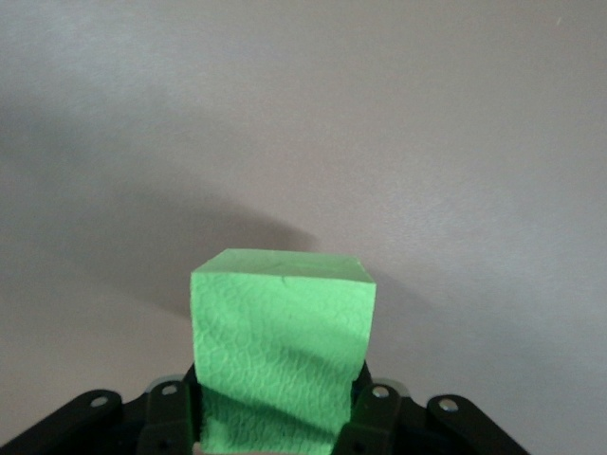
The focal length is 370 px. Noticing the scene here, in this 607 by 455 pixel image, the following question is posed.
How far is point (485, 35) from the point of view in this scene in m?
0.206

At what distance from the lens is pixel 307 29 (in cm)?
20.2

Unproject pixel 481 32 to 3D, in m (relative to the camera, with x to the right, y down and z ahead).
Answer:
(0.099, -0.113, 0.206)

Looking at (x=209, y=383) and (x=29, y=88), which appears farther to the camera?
(x=29, y=88)

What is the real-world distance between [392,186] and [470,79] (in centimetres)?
7.5

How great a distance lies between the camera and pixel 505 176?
21.7cm

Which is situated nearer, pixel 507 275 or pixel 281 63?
pixel 281 63

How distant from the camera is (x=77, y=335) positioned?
220 mm

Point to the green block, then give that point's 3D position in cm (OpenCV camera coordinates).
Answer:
[280, 341], at (-0.8, 3.5, 11.6)

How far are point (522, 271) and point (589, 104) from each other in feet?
0.345

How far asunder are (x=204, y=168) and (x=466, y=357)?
19.9cm

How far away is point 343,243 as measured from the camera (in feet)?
0.717

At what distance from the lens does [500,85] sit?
210 mm

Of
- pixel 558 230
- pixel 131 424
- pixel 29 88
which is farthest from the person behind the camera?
pixel 558 230

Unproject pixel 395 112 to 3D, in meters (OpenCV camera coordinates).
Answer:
(0.051, -0.068, 0.210)

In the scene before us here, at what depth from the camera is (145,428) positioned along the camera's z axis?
0.090 m

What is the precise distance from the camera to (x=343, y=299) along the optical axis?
11.4cm

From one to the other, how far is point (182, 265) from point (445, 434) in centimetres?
16.6
